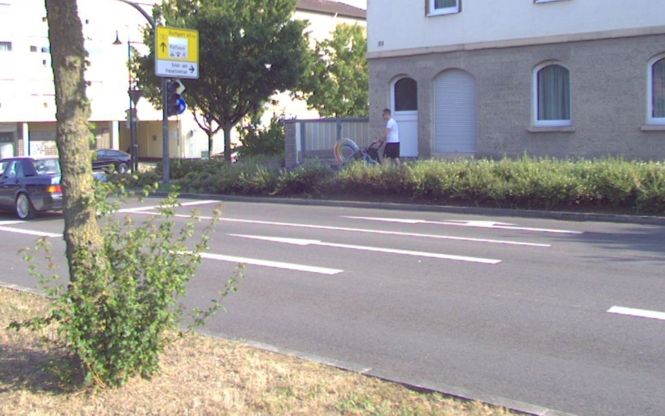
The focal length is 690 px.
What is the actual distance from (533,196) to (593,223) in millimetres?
1431

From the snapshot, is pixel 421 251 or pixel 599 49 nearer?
pixel 421 251

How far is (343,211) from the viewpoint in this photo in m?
16.3

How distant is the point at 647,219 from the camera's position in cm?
1281

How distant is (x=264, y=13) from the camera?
27609mm

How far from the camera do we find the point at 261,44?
81.8ft

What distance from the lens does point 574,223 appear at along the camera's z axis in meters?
13.4

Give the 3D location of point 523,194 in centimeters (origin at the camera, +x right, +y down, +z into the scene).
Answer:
(380, -29, 1428)

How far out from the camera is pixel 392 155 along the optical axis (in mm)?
18345

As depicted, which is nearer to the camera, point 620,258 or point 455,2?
point 620,258

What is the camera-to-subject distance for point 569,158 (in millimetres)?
17125

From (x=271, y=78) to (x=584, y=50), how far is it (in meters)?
12.7

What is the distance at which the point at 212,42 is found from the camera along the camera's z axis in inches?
994

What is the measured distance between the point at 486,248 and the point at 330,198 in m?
7.53

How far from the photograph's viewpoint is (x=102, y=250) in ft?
33.9

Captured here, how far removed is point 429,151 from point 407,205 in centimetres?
375

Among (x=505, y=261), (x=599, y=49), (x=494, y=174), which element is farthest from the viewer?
(x=599, y=49)

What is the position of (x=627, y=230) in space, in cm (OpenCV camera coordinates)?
(498, 34, 1230)

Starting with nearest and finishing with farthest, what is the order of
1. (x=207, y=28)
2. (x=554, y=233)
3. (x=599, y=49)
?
(x=554, y=233) < (x=599, y=49) < (x=207, y=28)

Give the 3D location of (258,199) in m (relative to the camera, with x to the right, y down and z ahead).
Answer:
(-1.98, -0.22, 18.43)

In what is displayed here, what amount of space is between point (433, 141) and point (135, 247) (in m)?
10.7

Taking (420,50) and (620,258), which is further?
(420,50)

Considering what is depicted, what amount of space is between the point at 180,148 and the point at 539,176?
133 feet
